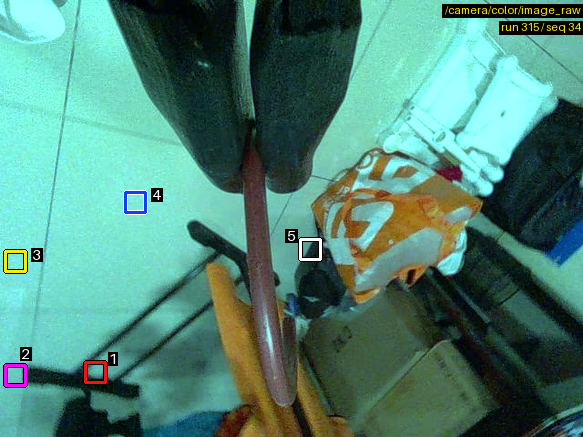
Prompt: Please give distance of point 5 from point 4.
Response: Roughly 52.4 cm

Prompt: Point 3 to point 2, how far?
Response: Roughly 42.4 cm

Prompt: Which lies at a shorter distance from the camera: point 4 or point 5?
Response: Point 4

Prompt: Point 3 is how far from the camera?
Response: Roughly 82.7 cm

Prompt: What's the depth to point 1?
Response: Roughly 114.2 cm

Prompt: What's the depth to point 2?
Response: Roughly 102.9 cm

